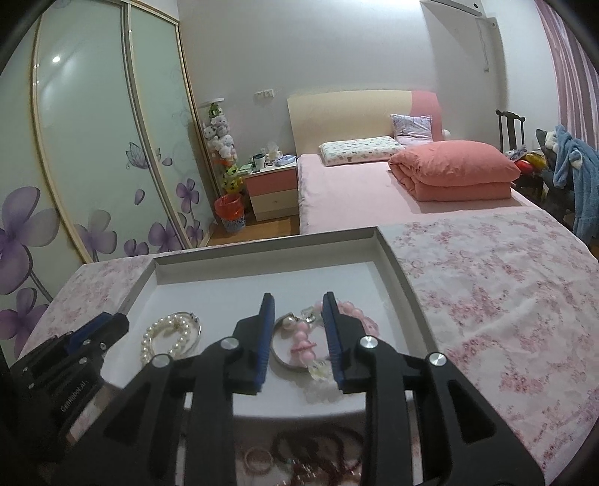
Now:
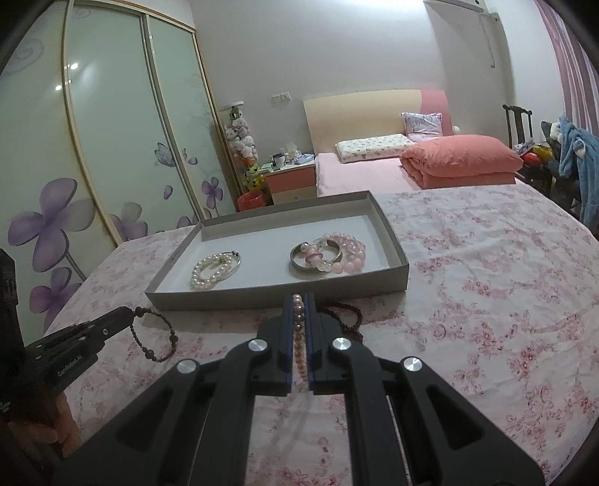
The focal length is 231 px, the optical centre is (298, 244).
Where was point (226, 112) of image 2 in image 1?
[205, 109]
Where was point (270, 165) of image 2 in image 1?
[249, 166]
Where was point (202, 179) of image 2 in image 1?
[177, 181]
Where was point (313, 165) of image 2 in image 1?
[295, 167]
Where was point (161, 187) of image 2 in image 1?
[133, 191]
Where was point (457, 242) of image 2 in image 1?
[492, 310]
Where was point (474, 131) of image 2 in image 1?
[466, 135]
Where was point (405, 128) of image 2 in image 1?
[393, 130]
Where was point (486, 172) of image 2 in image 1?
[483, 182]
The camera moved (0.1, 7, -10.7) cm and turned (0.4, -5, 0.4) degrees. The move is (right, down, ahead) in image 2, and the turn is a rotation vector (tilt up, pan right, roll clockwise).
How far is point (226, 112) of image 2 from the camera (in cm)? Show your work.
Same point in image 1: (205, 109)
Lens distortion: too large to triangulate
Estimated depth ≈ 192.7 cm
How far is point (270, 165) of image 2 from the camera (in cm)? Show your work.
Same point in image 1: (249, 166)
Lens distortion: small
Without the rotation = (249, 166) rotated by (-0.4, 5, -0.4) degrees = (269, 169)
Disparity in y = 169 - 165 = 4 px, too small to triangulate
Estimated depth ≈ 209.0 cm
